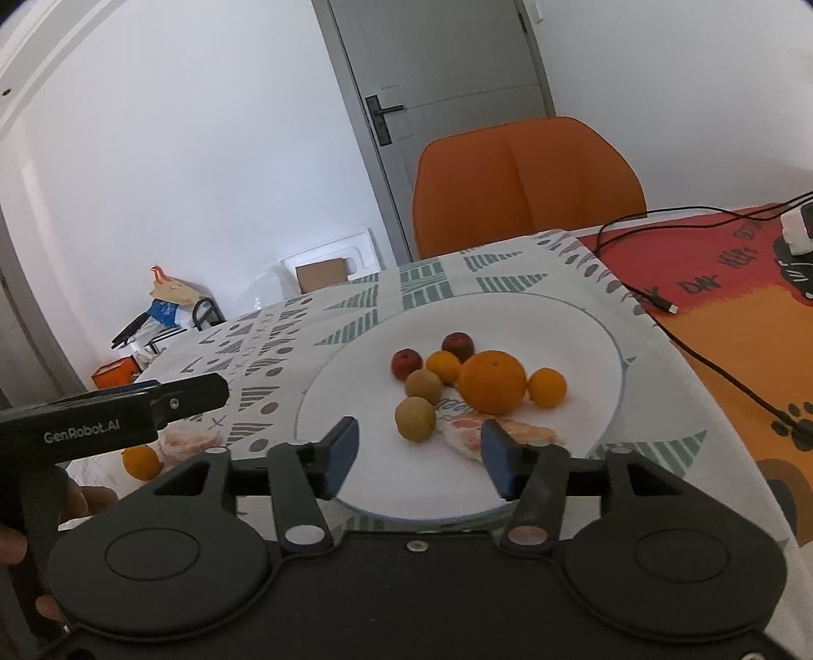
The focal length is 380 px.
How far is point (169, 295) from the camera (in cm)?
163.6
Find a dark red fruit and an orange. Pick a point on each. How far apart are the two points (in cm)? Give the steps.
Dark red fruit: pixel (407, 360), depth ≈ 28.0 cm
Orange: pixel (492, 376), depth ≈ 21.7 cm
Offset in the image plane ≈ 5.1 cm
Depth offset = 28.0 − 21.7 = 6.3 cm
Straight-line distance = √(offset in the image plane² + depth offset²) = √(5.1² + 6.3²) = 8.1 cm
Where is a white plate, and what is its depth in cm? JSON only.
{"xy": [396, 480], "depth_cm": 20.2}
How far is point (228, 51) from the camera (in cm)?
119.5
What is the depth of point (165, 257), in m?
1.672
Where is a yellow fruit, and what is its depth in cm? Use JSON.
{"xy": [142, 464], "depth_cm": 25.5}
